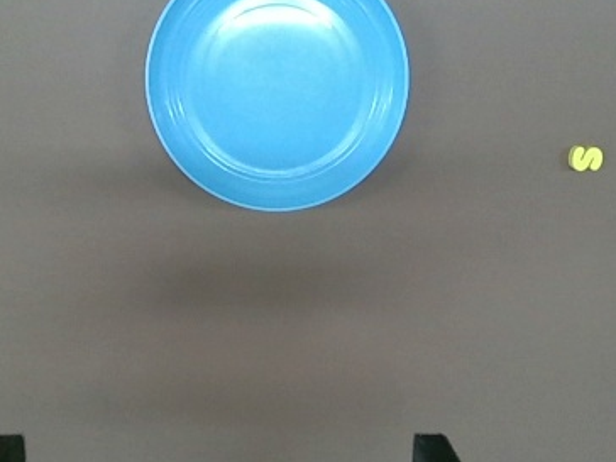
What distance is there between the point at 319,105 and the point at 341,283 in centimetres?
15.3

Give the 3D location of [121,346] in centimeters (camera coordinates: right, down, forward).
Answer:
(-16.4, 10.0, 56.7)

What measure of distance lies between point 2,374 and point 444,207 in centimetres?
41.0

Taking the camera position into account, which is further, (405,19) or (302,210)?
(302,210)

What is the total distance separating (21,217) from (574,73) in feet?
1.51

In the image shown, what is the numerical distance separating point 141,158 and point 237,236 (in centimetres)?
10.2

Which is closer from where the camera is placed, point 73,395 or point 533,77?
point 533,77

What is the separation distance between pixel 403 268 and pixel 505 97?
161mm

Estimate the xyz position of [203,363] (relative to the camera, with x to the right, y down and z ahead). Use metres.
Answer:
(-0.092, 0.115, 0.577)

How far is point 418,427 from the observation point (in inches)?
23.98

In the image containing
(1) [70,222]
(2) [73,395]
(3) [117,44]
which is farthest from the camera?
(2) [73,395]

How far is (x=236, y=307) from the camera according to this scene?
564 millimetres

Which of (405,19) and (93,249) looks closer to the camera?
(405,19)

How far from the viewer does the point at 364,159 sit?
51.5 centimetres

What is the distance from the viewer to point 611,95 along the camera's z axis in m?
0.53

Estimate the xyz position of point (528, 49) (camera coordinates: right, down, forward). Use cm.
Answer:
(17.2, -14.2, 51.8)

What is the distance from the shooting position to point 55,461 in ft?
1.96

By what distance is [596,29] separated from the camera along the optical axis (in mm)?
517

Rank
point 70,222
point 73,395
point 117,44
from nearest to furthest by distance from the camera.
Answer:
point 117,44 < point 70,222 < point 73,395

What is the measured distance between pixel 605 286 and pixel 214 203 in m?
0.34

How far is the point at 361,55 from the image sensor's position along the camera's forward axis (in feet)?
1.65

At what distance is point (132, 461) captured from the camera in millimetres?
601

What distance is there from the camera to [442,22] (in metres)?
0.51
